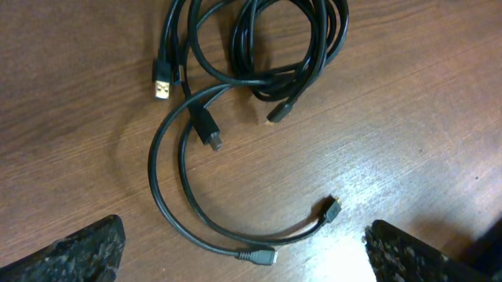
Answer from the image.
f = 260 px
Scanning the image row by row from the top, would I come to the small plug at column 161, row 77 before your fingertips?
Yes.
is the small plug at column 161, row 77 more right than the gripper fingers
No.
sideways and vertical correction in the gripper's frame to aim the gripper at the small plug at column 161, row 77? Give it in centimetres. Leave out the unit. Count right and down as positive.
-7.3, -2.8
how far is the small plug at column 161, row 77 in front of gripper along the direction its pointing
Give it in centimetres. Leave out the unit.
13.7
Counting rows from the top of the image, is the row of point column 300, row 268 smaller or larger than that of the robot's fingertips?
Larger.
